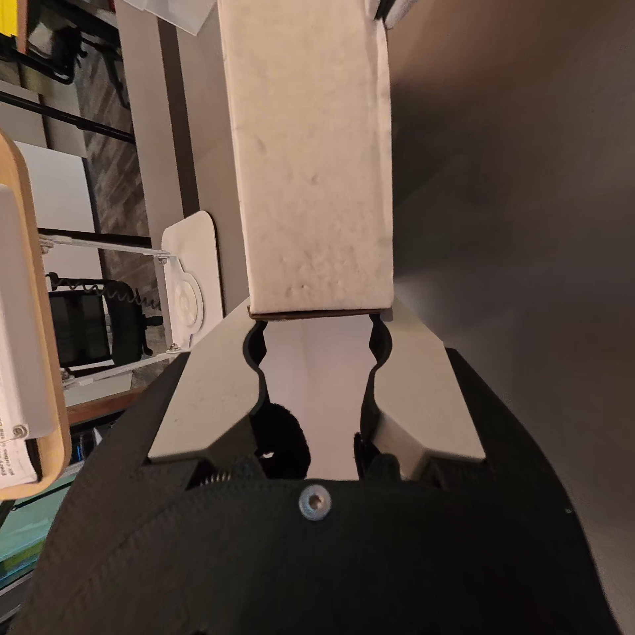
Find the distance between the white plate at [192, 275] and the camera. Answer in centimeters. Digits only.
36.1
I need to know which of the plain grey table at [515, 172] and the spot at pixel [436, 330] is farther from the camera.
spot at pixel [436, 330]
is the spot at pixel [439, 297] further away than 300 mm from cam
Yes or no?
No.
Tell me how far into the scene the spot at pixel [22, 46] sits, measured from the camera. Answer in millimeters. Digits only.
1551
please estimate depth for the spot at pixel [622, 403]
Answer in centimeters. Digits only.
11.6
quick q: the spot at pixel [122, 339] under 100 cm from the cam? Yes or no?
No.
